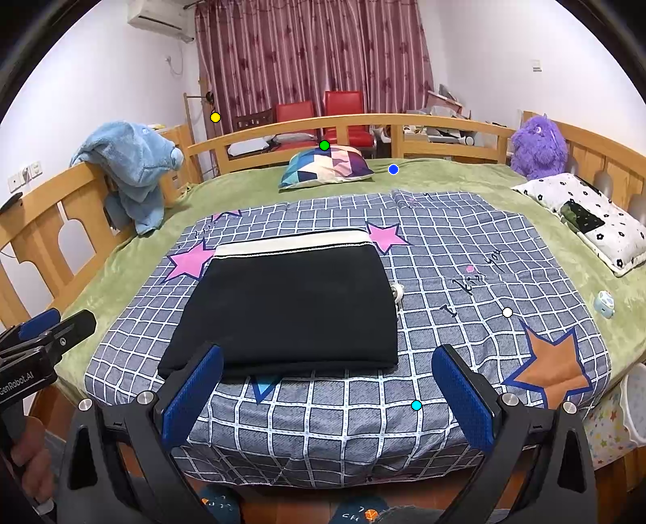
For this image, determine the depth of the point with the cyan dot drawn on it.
Roughly 9.6 inches.
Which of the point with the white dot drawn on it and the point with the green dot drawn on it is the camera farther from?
The point with the green dot drawn on it.
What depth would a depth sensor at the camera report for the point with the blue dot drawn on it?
Roughly 40.1 inches.
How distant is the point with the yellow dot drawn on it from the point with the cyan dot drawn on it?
Roughly 116.5 inches.
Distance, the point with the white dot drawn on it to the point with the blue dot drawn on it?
Roughly 34.7 inches.
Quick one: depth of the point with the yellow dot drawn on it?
Roughly 83.5 inches.
